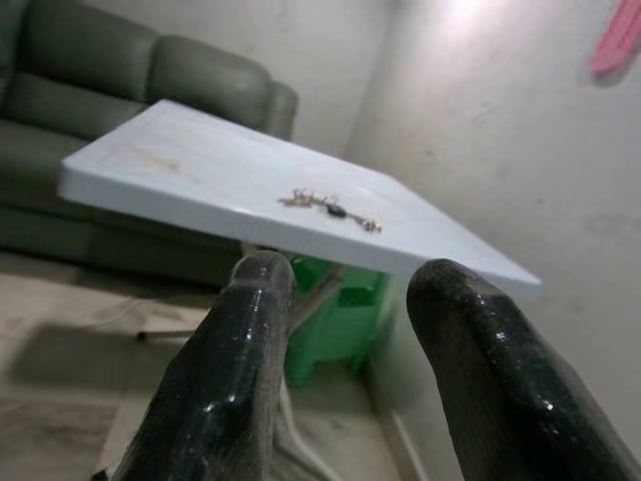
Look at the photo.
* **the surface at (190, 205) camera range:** 0.523 m.
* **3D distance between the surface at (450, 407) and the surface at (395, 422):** 1.261 m.
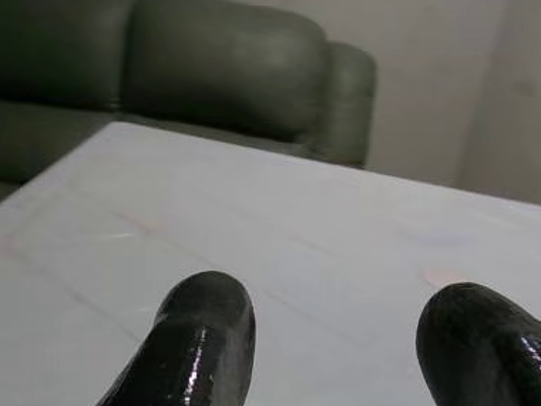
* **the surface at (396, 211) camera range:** 0.719 m.
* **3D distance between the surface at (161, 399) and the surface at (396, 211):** 0.678 m.
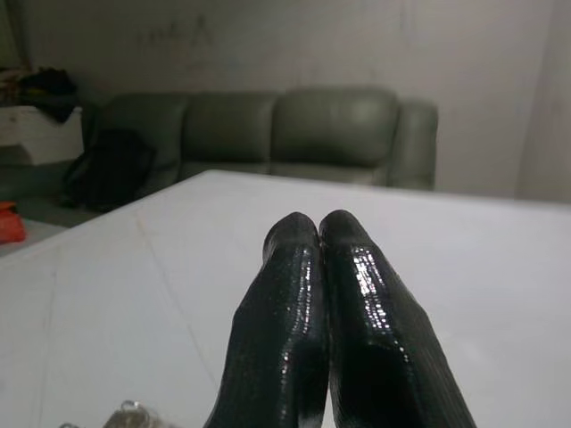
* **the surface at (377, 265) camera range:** 0.070 m.
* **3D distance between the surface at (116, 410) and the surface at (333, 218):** 0.219 m.
